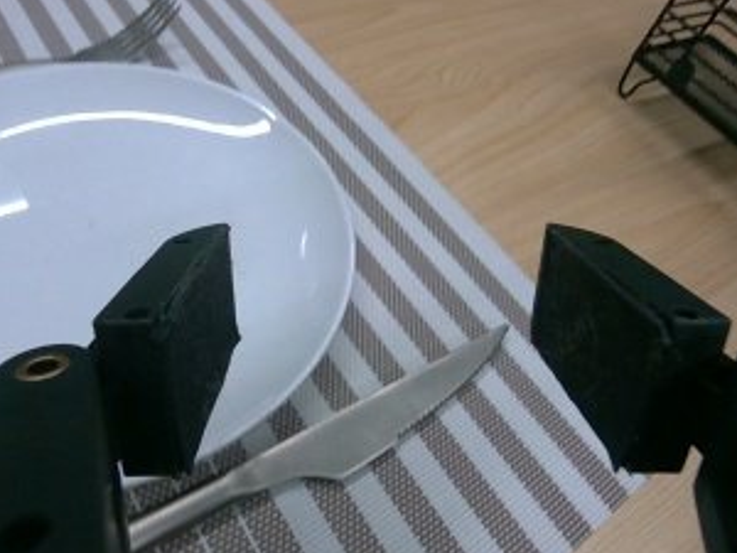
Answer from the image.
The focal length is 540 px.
Measured from the camera, the closer of pixel (79, 210) and pixel (649, 372) is pixel (649, 372).
The estimated depth of pixel (128, 210) from the camera is 22.7 cm.
Pixel (168, 210) appears at a camera distance of 23.1 cm.
Looking through the camera, pixel (625, 411) is about 8.2 cm away.
Straight-line distance, pixel (293, 114) to pixel (649, 372): 24.9 cm.
The camera's distance to pixel (293, 114) comes out to 28.9 cm.
